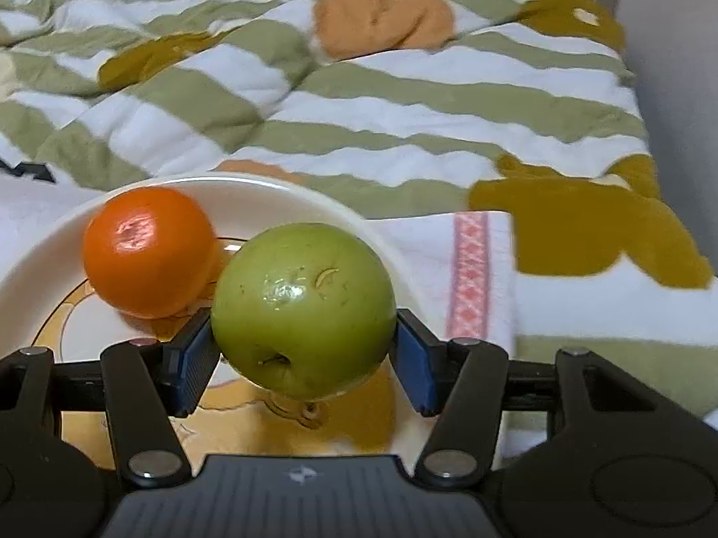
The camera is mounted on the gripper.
Taking the cream plate at (44,303) as the fixed target, in which direction, right or left, must the green apple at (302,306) travel within the frame?
Answer: left
Getting the orange at (149,251) to the green apple means moving it which way on screen, right or left?
Answer: right
The green apple stays put; to reach it, must the orange at (149,251) move farther from the camera or closer to it?
Answer: closer
Is the green apple thinner than 2.5cm across? (yes/no)
Answer: no
With respect to the cream plate at (44,303), where is the green apple in depth from the camera: farther or closer?
Answer: closer
